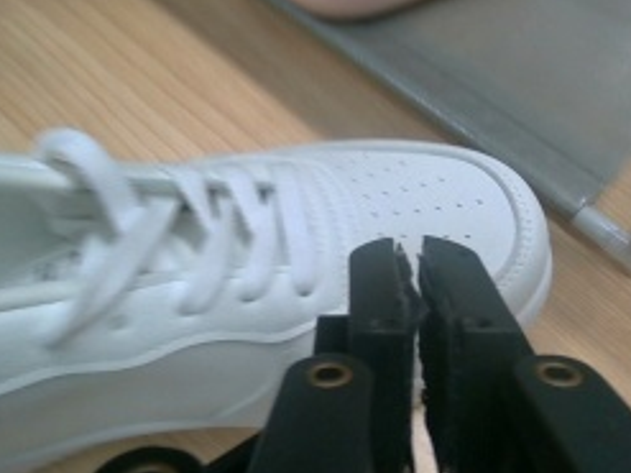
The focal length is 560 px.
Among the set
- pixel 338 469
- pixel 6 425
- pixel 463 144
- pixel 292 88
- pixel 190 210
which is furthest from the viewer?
pixel 292 88

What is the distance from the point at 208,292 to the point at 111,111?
0.175 metres

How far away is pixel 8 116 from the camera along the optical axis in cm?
28.5

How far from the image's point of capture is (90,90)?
0.291 meters

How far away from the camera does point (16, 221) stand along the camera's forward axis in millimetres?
171

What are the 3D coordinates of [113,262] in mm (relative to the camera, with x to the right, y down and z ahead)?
(-49, 6, 140)

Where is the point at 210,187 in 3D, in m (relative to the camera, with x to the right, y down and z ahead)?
(-0.030, -0.014, 0.164)

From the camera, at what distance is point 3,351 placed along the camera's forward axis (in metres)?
0.123

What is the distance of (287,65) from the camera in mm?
295

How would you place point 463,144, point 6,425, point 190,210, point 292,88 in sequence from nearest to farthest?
point 6,425, point 190,210, point 463,144, point 292,88

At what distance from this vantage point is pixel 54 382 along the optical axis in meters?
0.132

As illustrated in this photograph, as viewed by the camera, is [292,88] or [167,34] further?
[167,34]

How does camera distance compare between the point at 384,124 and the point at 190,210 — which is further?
the point at 384,124

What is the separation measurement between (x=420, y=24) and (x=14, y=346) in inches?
10.18

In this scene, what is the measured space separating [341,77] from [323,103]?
0.064 feet

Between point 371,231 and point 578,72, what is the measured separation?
185 millimetres

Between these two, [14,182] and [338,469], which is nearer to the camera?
[338,469]

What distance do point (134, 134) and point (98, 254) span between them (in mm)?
146

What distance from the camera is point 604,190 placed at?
9.70 inches

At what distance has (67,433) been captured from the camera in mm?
153

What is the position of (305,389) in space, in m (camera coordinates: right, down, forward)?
(-0.001, 0.019, 0.067)

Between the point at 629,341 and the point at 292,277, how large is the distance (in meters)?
0.149

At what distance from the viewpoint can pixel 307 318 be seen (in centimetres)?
15.3
